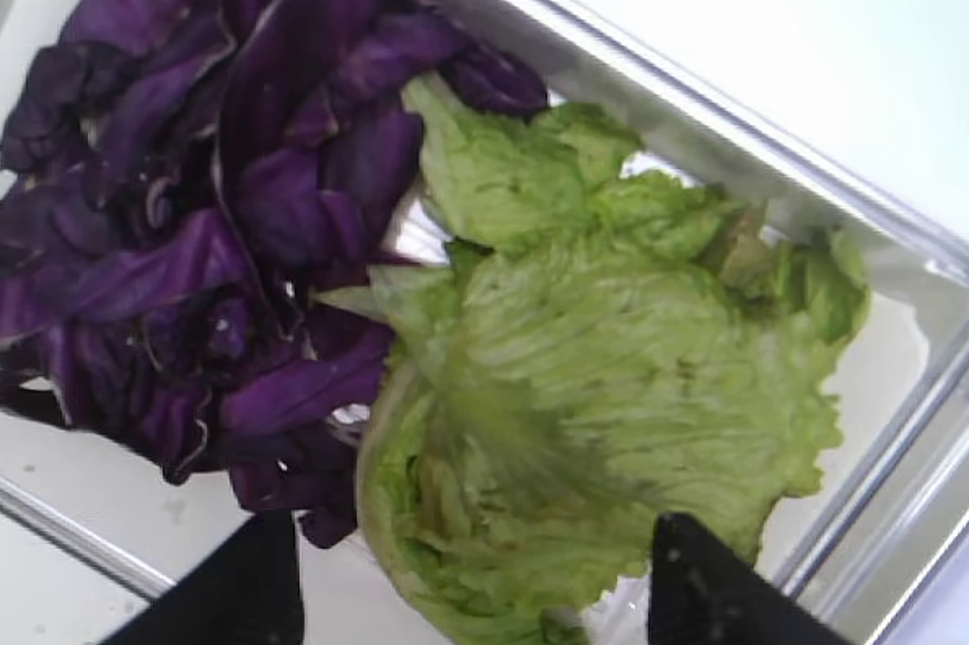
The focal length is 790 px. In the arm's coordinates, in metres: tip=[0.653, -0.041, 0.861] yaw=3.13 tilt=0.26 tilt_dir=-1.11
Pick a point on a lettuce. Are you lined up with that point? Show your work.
Lettuce: pixel (603, 412)
Where the gripper would land: (498, 489)
Error right in the image ≈ 0.021 m
Error up in the image ≈ 0.016 m
Image right, in the arm's axes = (cos(yaw), sin(yaw)) = (cos(3.13), sin(3.13)) = (-1.000, 0.012)
Image up, in the arm's axes = (-sin(yaw), cos(yaw)) = (-0.012, -1.000)
Move = error right × image right + error up × image up = 0.021 × (-1.000, 0.012) + 0.016 × (-0.012, -1.000) = (-0.021, -0.016) m
New position = tip + move = (0.653, -0.041) + (-0.021, -0.016) = (0.632, -0.057) m
Distance to move = √((-0.021)² + (-0.016)²) = 0.026 m
Lined up (within 0.02 m)? 0.026 ≥ 0.02, so no
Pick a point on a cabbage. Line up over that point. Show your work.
Cabbage: pixel (179, 233)
Where the gripper would land: (498, 489)
Error right in the image ≈ -0.071 m
Error up in the image ≈ 0.050 m
Image right, in the arm's axes = (cos(yaw), sin(yaw)) = (cos(3.13), sin(3.13)) = (-1.000, 0.012)
Image up, in the arm's axes = (-sin(yaw), cos(yaw)) = (-0.012, -1.000)
Move = error right × image right + error up × image up = -0.071 × (-1.000, 0.012) + 0.050 × (-0.012, -1.000) = (0.070, -0.051) m
New position = tip + move = (0.653, -0.041) + (0.070, -0.051) = (0.723, -0.092) m
Distance to move = √(0.070² + (-0.051)²) = 0.087 m
Lined up to begin with (within 0.02 m)? 0.087 ≥ 0.02, so no
